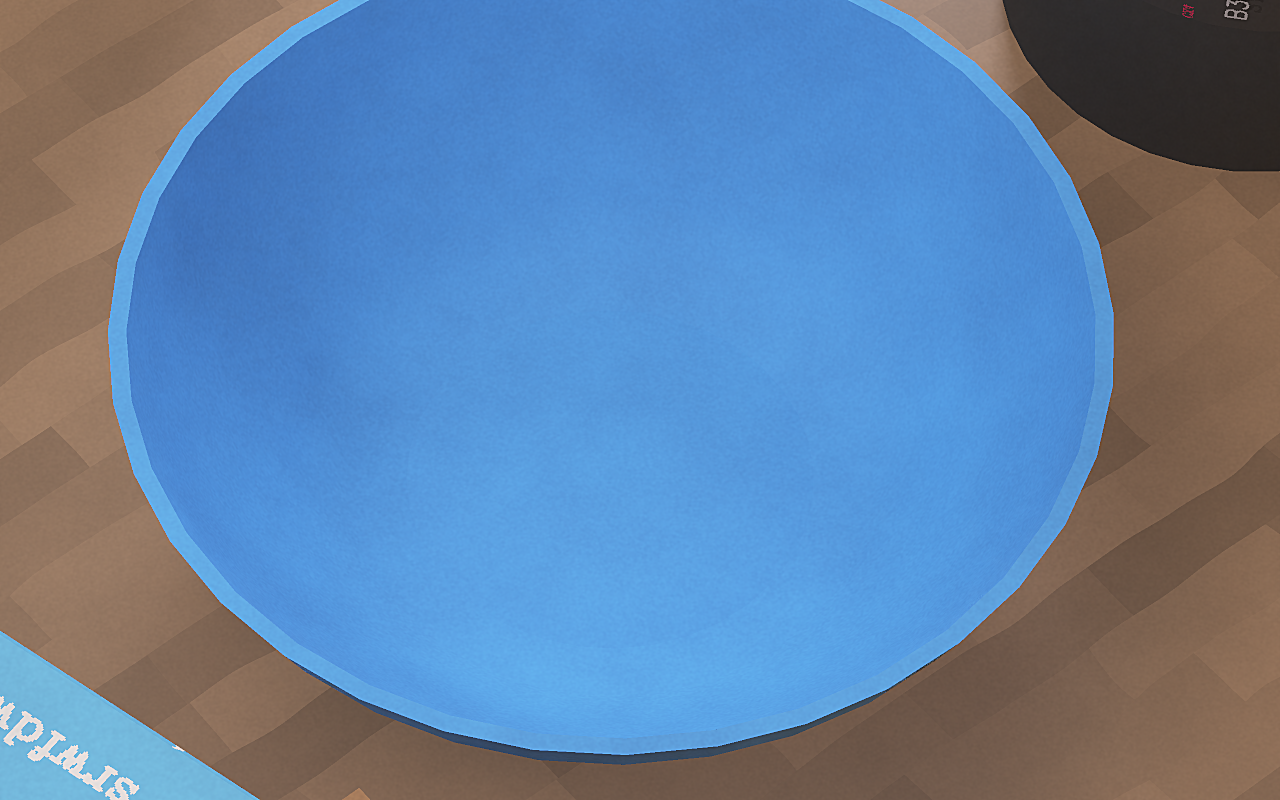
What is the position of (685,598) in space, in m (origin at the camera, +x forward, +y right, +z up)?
(0.881, 0.008, -0.033)

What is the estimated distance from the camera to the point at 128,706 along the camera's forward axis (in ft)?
2.863

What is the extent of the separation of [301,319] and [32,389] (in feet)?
0.164

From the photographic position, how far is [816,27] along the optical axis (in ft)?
2.963

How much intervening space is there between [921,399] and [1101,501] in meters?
0.036

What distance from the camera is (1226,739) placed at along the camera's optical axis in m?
0.871

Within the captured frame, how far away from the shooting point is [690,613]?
88.0cm

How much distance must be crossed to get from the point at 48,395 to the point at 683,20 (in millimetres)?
128

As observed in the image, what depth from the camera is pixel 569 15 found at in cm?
91.0

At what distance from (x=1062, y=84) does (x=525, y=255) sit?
10.5 centimetres

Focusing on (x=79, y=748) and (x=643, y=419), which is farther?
(x=643, y=419)

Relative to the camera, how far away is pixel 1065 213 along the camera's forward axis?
2.863ft

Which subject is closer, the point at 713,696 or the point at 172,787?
the point at 172,787

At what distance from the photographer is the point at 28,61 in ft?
3.118

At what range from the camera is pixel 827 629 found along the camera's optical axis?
2.860ft

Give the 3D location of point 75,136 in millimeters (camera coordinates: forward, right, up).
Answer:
(941, -101, 47)

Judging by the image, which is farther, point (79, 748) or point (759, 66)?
point (759, 66)

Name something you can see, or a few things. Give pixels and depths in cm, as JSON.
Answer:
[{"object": "bowl", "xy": [611, 361], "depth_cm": 90.9}]
